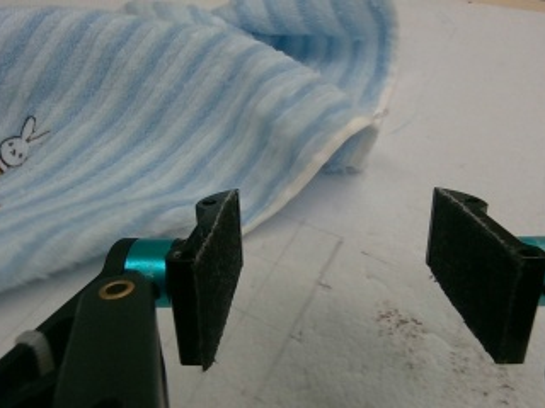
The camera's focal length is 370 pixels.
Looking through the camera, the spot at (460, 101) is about 211mm away.
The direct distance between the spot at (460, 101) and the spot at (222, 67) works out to 139mm.
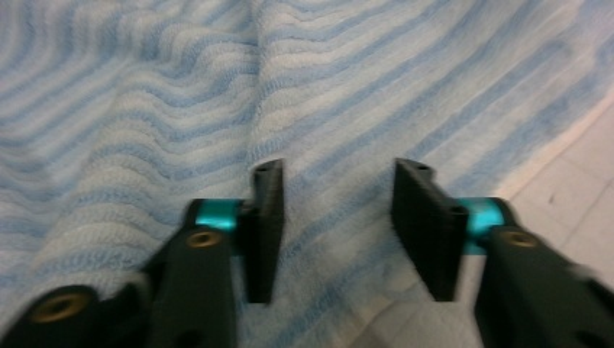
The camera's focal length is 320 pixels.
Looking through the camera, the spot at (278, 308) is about 98mm away.
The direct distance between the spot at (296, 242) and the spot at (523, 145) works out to 91mm.
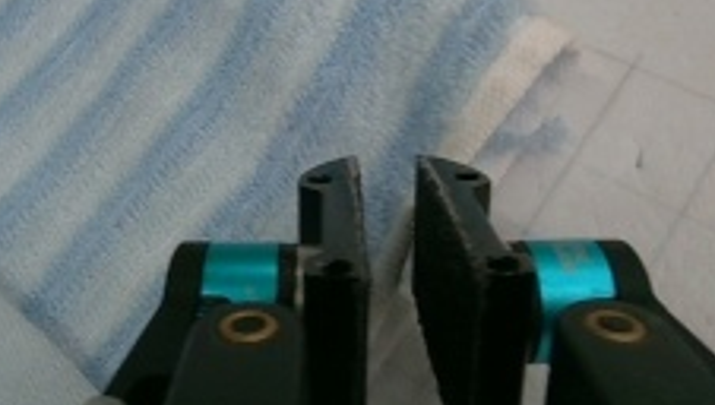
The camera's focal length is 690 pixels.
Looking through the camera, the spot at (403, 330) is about 99mm away.
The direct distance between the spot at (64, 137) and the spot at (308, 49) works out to 55mm.
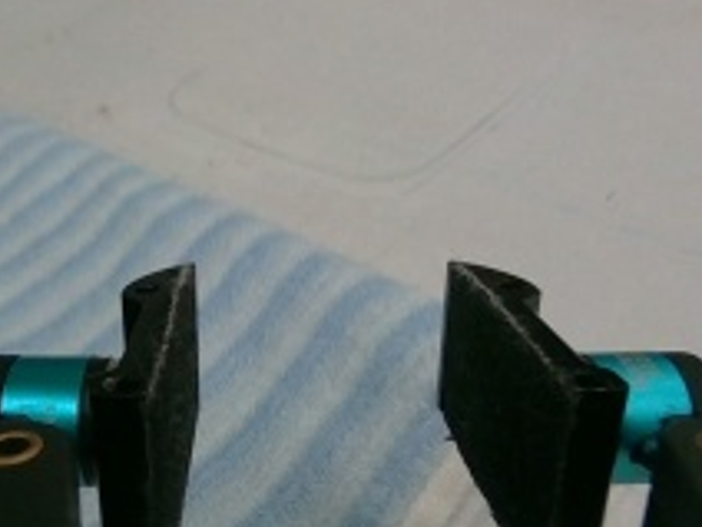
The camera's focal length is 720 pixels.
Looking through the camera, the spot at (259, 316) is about 209mm away.
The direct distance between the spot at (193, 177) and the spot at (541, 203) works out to 130mm.
